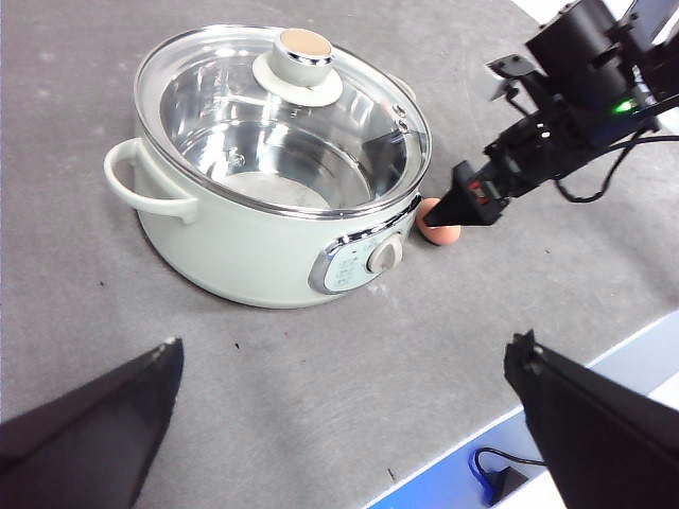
Going by the image alone, is the pot near (279, 153) on the right or the left of the egg?
Left
Which way does the lid have to go in the picture to reach the egg? Up or down?
Down
For reaching the pot near (279, 153), does the egg go up or down in the picture?
Up
